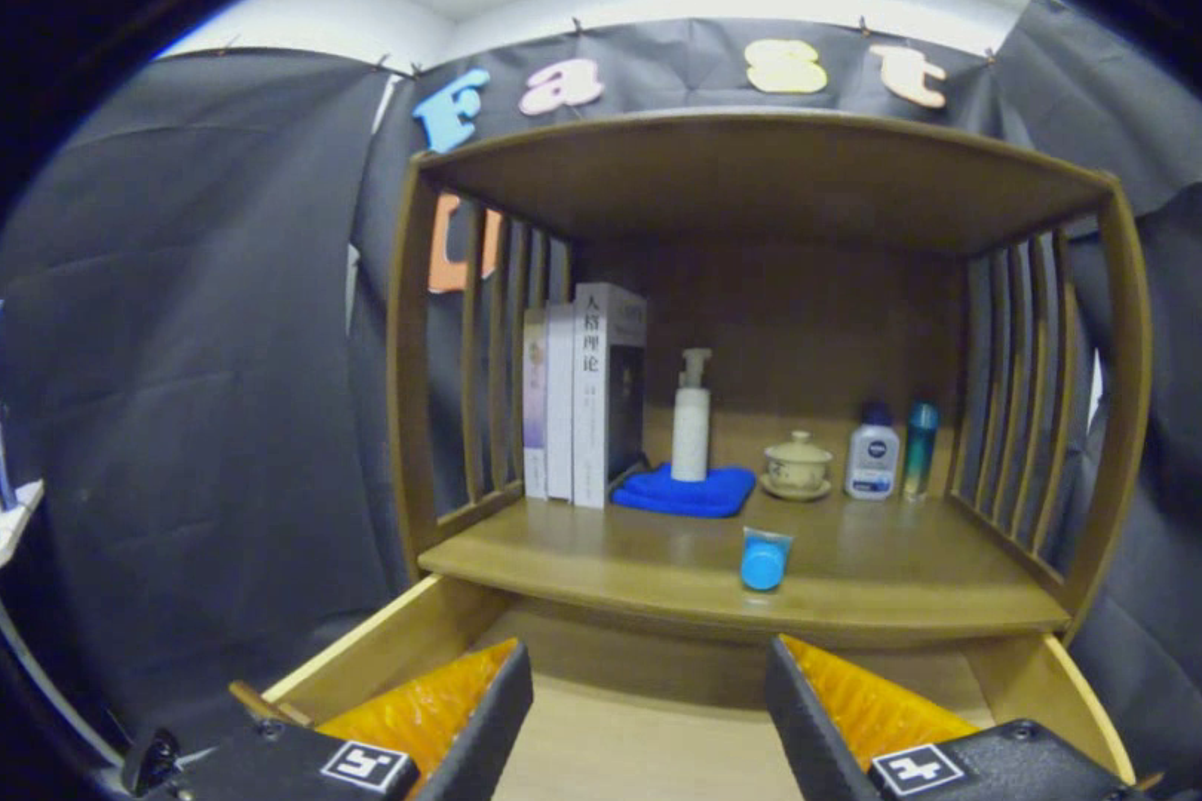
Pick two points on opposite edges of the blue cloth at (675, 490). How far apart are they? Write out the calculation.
Physical size: about 14.2 cm
Edges: (618, 488), (748, 493)
Size in pixels = sqrt((748 - 618)^2 + (493 - 488)^2) = 130 px
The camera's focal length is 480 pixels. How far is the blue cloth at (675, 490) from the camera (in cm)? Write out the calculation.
Distance from the camera = focal length * physical size / size in pixels = 480 * 14.2 / 130 = 52.4 cm
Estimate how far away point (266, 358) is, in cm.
77.1
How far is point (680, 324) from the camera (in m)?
0.594
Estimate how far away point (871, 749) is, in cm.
7.8
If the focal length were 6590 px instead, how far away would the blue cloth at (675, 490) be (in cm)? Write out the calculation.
Distance from the camera = focal length * physical size / size in pixels = 6590 * 14.2 / 130 = 719.8 cm
